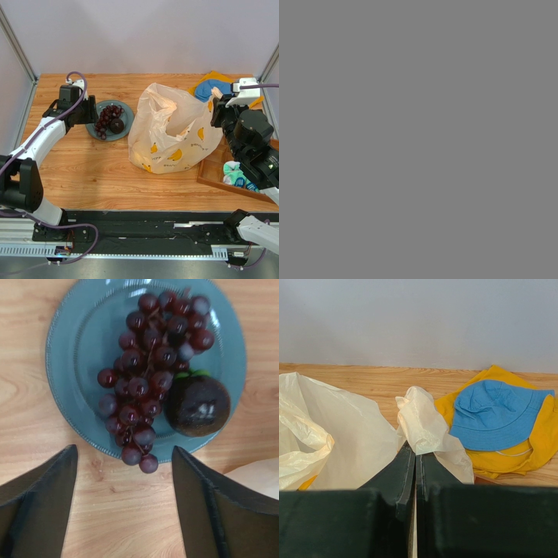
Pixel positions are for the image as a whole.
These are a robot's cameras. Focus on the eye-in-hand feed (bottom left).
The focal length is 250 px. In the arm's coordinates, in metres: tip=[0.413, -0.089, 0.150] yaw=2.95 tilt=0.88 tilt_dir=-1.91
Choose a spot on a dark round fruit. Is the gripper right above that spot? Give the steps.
Dark round fruit: pixel (197, 405)
Spot straight below the gripper: (106, 437)
Offset right in the picture ≈ 0.080 m
Offset up in the picture ≈ 0.033 m
Picture right, in the arm's axes = (cos(yaw), sin(yaw)) = (cos(2.95), sin(2.95)) = (-0.982, 0.190)
Picture up, in the arm's axes = (-sin(yaw), cos(yaw)) = (-0.190, -0.982)
Move = offset right * picture right + offset up * picture up = 0.080 * (-0.982, 0.190) + 0.033 * (-0.190, -0.982) = (-0.085, -0.017) m
New position = tip + move = (0.413, -0.089) + (-0.085, -0.017) = (0.328, -0.106) m
Length of the move = sqrt((-0.085)^2 + (-0.017)^2) = 0.087 m
Lined up (within 0.02 m)? 0.087 >= 0.02, so no
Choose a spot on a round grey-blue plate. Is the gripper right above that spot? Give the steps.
Round grey-blue plate: pixel (72, 343)
Spot straight below the gripper: (106, 437)
Offset right in the picture ≈ -0.035 m
Offset up in the picture ≈ 0.098 m
Picture right, in the arm's axes = (cos(yaw), sin(yaw)) = (cos(2.95), sin(2.95)) = (-0.982, 0.190)
Picture up, in the arm's axes = (-sin(yaw), cos(yaw)) = (-0.190, -0.982)
Move = offset right * picture right + offset up * picture up = -0.035 * (-0.982, 0.190) + 0.098 * (-0.190, -0.982) = (0.016, -0.103) m
New position = tip + move = (0.413, -0.089) + (0.016, -0.103) = (0.429, -0.192) m
Length of the move = sqrt(0.016^2 + (-0.103)^2) = 0.104 m
Lined up (within 0.02 m)? 0.104 >= 0.02, so no
